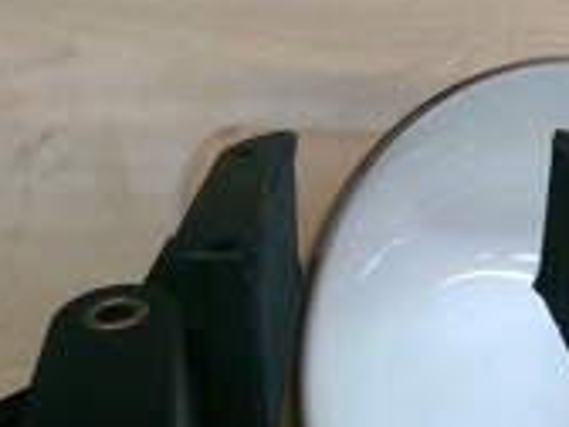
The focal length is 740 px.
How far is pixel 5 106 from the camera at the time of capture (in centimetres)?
18.4

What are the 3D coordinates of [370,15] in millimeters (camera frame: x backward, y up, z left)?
(-205, 56, -25)

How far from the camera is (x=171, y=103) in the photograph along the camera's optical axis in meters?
0.190

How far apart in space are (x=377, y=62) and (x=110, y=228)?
0.083 metres

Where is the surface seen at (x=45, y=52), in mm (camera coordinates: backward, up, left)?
(-189, 39, 58)

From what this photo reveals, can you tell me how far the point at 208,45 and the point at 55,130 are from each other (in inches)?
1.71

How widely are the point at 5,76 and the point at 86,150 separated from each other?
0.026m

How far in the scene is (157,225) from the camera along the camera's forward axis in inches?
7.15

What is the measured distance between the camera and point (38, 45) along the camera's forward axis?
189 millimetres

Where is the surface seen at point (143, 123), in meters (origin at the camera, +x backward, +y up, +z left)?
(-0.188, 0.022, 0.034)

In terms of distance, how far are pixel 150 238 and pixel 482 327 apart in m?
0.083

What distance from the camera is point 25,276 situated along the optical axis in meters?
0.176

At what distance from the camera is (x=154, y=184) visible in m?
0.184

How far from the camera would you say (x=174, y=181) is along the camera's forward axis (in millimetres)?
185

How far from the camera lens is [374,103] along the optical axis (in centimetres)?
19.8

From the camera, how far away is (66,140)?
184 mm

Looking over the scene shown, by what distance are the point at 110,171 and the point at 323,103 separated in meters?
0.057
